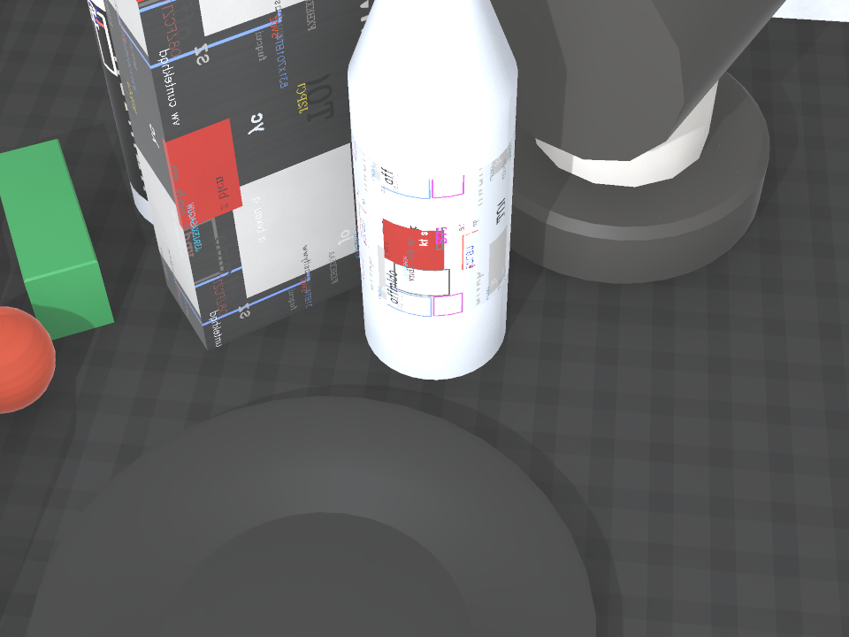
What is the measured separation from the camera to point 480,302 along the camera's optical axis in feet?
1.866

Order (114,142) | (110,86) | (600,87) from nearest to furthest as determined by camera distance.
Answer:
(600,87), (110,86), (114,142)

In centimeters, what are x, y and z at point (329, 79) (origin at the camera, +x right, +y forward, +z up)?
(-3.5, 53.7, 8.8)

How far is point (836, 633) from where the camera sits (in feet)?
1.708

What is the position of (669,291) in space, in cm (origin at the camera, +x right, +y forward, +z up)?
(10.6, 62.6, 1.2)

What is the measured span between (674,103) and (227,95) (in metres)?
0.164

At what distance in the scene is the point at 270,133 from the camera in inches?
21.27

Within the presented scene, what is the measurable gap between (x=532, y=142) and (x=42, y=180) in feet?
0.694

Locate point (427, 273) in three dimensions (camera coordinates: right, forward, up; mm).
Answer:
(1, 547, 17)

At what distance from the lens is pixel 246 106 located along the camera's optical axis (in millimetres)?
525

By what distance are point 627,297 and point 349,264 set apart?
120 mm

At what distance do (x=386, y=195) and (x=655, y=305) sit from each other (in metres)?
0.155

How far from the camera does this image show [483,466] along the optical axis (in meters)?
0.546

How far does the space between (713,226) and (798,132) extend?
108 mm

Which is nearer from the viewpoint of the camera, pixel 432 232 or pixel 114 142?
pixel 432 232

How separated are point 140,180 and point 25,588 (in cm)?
19.1

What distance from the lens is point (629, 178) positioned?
2.017 ft

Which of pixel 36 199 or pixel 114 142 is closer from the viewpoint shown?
pixel 36 199

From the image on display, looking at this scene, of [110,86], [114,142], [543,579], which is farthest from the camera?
[114,142]

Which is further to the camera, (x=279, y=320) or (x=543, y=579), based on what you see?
(x=279, y=320)

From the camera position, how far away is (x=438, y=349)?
1.910 feet

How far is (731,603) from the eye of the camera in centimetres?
52.9

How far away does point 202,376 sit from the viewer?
600 millimetres
